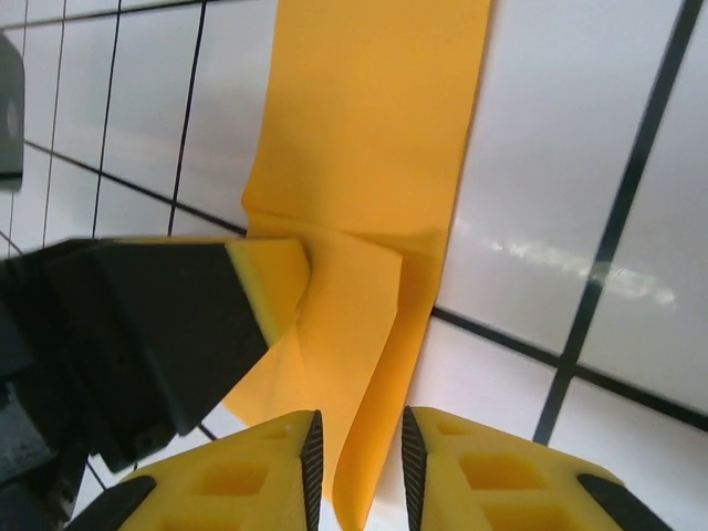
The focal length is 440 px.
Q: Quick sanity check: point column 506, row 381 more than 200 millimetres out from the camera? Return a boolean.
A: false
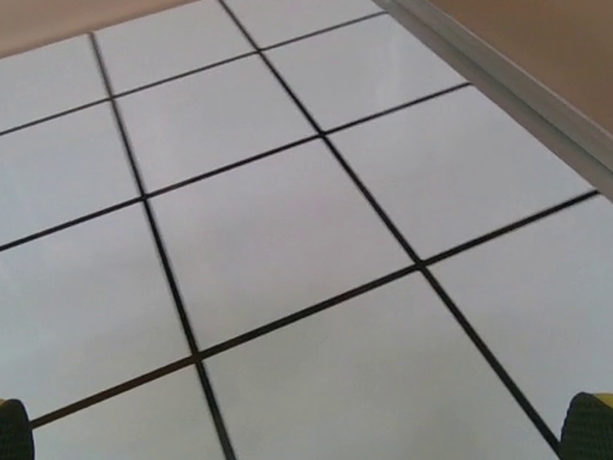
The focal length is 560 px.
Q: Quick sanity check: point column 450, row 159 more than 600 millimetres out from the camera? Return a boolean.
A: false
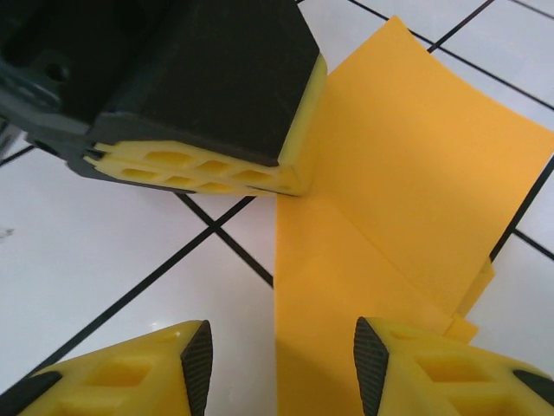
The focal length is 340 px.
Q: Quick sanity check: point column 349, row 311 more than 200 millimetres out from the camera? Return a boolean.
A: false
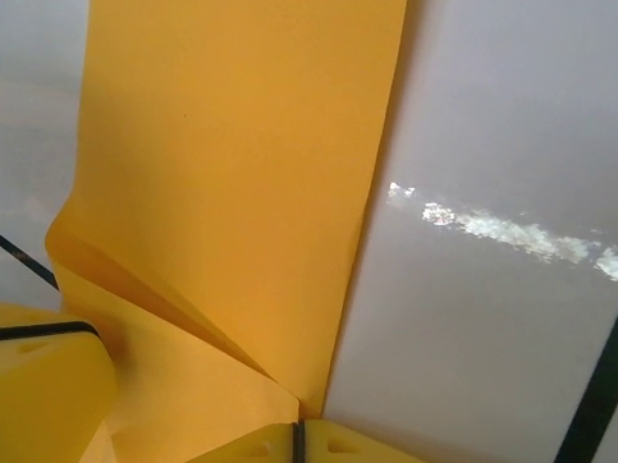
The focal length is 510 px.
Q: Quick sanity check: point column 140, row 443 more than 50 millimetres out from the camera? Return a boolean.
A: true
